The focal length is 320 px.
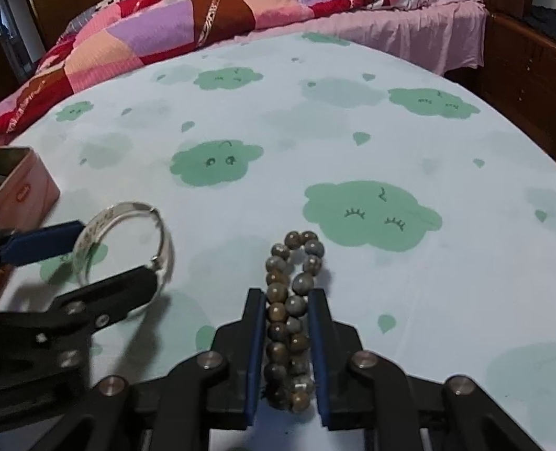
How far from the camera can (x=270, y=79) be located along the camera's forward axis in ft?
0.858

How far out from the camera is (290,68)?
0.883ft

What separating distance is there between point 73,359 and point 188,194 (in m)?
0.127

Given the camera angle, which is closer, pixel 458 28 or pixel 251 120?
pixel 251 120

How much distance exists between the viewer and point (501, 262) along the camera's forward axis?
0.123 metres

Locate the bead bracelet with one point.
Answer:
[291,311]

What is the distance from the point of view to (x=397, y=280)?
0.132 metres

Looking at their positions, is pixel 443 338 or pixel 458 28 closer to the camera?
pixel 443 338

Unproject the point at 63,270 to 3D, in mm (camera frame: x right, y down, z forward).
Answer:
(-134, 29, 166)

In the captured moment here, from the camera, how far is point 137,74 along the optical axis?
33.0cm

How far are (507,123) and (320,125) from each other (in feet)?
0.469

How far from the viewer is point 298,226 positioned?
16.0 centimetres

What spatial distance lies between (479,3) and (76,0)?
3.193m

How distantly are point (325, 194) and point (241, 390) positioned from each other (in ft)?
0.391

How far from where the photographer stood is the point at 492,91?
3.650 ft

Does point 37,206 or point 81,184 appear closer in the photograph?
point 37,206

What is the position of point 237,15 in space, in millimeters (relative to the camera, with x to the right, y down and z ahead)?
(-117, -602, 774)

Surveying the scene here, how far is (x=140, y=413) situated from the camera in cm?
6.4
